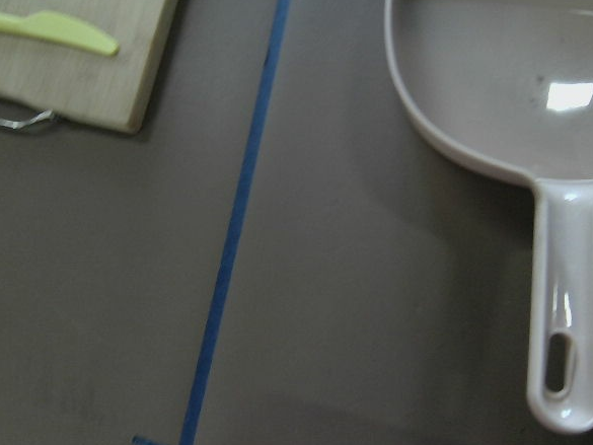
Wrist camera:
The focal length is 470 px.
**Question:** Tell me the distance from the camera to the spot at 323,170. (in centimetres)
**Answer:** Approximately 34 centimeters.

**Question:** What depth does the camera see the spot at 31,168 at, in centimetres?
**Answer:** It's about 37 centimeters away.

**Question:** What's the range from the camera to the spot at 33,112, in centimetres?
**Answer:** About 38 centimeters from the camera.

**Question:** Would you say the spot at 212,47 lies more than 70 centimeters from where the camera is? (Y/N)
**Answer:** N

